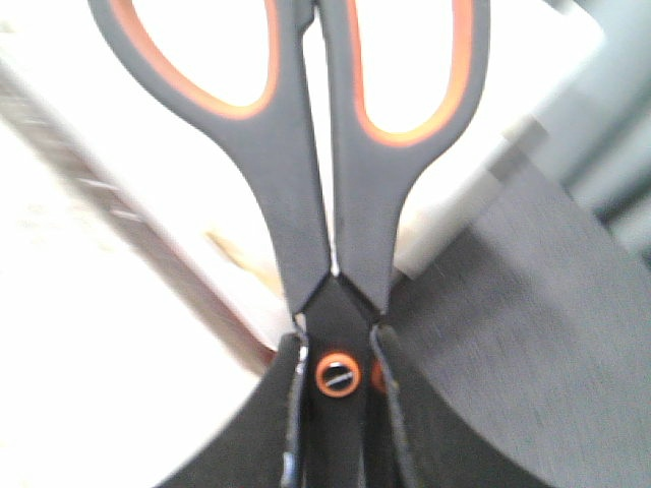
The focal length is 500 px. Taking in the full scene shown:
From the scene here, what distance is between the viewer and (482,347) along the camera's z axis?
48.0 centimetres

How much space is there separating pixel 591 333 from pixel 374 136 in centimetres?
50.6

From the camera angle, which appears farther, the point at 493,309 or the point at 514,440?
the point at 493,309

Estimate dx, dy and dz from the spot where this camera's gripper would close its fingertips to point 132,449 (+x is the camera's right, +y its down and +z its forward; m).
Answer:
(-0.100, 0.078, 0.137)

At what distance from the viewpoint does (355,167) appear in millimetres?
113

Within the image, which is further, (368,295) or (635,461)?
(635,461)

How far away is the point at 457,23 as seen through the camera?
0.385 ft

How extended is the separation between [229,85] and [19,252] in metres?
0.18

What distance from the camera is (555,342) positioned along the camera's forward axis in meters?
0.51

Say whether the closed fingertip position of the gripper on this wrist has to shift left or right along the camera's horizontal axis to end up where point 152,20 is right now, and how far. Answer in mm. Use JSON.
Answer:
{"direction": "left", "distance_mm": 70}

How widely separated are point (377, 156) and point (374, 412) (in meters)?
0.06

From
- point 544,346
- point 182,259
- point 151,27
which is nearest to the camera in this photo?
point 151,27

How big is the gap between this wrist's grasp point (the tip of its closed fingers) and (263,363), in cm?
17.9

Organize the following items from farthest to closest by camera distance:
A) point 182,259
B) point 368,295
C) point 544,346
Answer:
point 544,346 → point 182,259 → point 368,295

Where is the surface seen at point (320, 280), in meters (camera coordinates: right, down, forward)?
(-0.002, 0.011, 0.113)

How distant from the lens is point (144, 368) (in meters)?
0.27

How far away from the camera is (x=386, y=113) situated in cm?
24.9

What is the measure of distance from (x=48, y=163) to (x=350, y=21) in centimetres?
28.3

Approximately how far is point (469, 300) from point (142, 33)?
0.45 meters

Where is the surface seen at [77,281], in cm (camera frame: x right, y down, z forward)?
(-14.4, 2.7, 28.7)

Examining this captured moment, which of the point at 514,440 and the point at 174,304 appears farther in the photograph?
the point at 514,440

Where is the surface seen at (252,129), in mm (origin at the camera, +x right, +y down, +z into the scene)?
(-16, -22, 105)

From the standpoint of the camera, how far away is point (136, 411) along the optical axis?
0.861ft

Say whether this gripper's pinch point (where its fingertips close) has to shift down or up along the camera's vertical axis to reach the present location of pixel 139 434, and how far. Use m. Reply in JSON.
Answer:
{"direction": "down", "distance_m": 0.072}

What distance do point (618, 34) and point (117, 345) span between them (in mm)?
503

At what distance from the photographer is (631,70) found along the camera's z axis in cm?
48.9

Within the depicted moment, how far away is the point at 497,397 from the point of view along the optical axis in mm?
457
